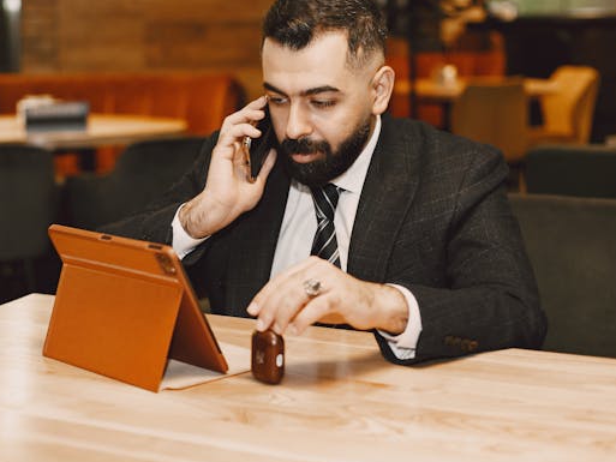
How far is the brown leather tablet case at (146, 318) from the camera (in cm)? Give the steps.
Edges: (42, 351), (222, 351)
Physical size ≈ 25.4 cm
Apparent size = 222 − 42 = 180 px
Focal length ≈ 1050 px
Distance = focal length × physical size ÷ apparent size = 1050 × 25.4 ÷ 180 = 148.2 cm
